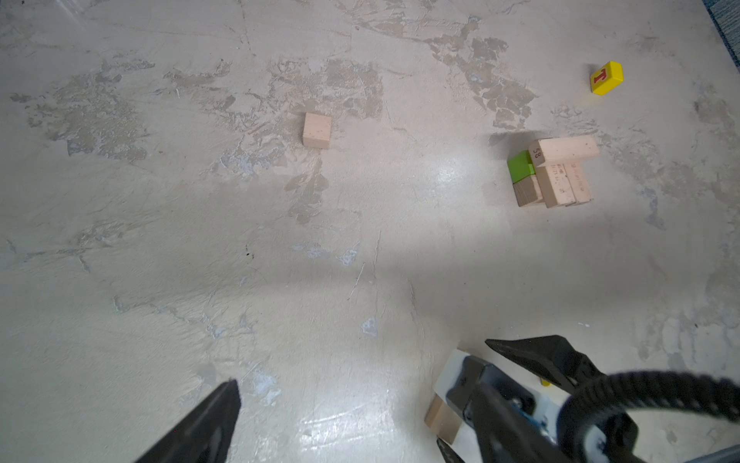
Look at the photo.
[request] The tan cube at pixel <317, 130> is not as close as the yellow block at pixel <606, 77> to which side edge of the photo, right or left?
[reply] right
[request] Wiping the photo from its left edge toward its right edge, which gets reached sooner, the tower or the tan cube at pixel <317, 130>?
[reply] the tan cube
